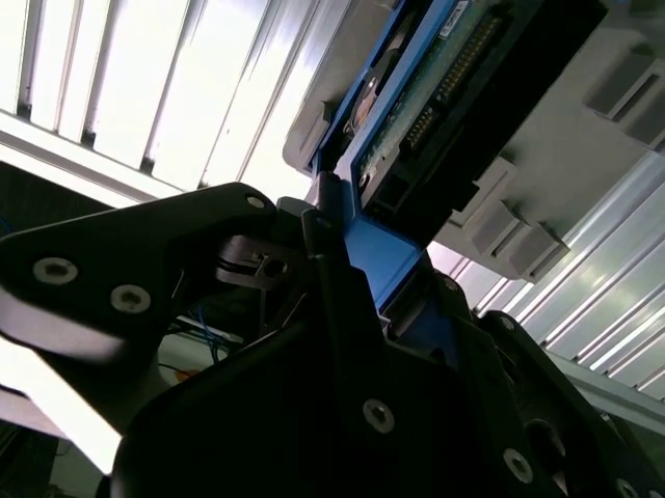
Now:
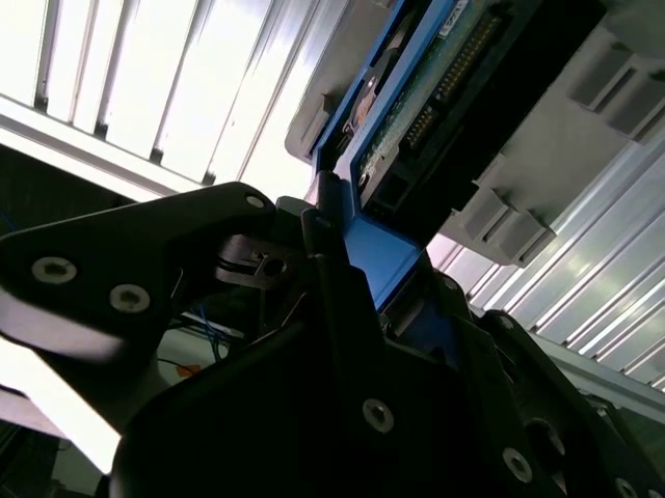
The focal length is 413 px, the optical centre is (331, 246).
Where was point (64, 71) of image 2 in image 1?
[49, 76]
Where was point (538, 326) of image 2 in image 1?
[548, 341]
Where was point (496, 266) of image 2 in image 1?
[504, 279]
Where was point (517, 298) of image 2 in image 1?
[527, 312]
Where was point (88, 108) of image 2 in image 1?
[74, 115]
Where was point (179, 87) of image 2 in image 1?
[170, 93]
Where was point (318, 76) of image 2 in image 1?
[319, 78]
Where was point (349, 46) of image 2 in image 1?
[351, 49]
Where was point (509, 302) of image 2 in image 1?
[518, 315]
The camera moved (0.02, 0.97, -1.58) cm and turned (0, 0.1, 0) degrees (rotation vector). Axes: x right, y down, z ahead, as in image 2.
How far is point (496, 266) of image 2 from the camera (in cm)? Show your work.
Match in image 1: (504, 279)
Lens distortion: small
Without the rotation = (504, 279) rotated by (0, -0.1, 0) degrees = (503, 279)
Shift in y = 279 - 266 = 13 px
Pixels from centre = 279 - 246 = 33 px
Depth = (focal length × move down - pixels from centre × move ahead) / shift = (413 × 0.97 - 33 × (-1.58)) / 13 = (400.61 - (-52.14)) / 13 = 452.75 / 13 = 34.8 cm
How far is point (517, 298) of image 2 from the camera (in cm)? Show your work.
Match in image 1: (527, 312)
Lens distortion: small
Without the rotation = (527, 312) rotated by (0, -0.1, 0) degrees = (526, 312)
Shift in y = 312 - 298 = 14 px
Pixels from centre = 312 - 246 = 66 px
Depth = (focal length × move down - pixels from centre × move ahead) / shift = (413 × 0.97 - 66 × (-1.58)) / 14 = (400.61 - (-104.28)) / 14 = 504.89 / 14 = 36.1 cm
